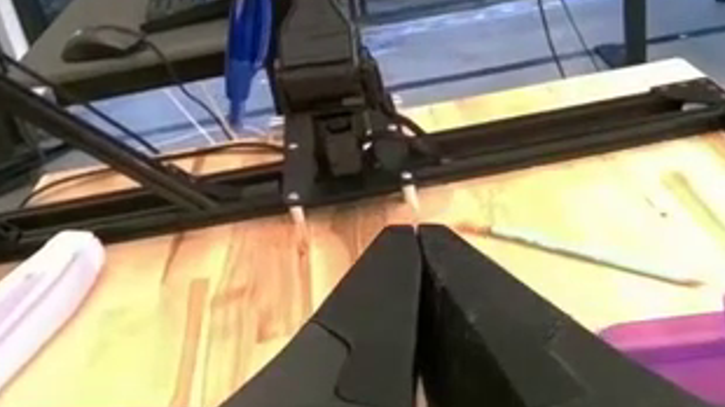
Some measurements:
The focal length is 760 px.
How far does the surface at column 592, row 5 lie from the point of view of this shot in cm? Number only. Answer: 348
What's the distance to the surface at column 167, row 202 from the camera position in cm? Number only. Answer: 74
Looking at this photo, what's the depth of the surface at column 405, row 50 in cm? Number only. Answer: 339
Roughly how far is the surface at column 541, row 136 from the surface at column 167, row 202 in the actual scene in cm? Number only. Answer: 37
Determine whether the surface at column 302, row 298 or the surface at column 489, row 12 is closer to the camera. Answer: surface at column 302, row 298
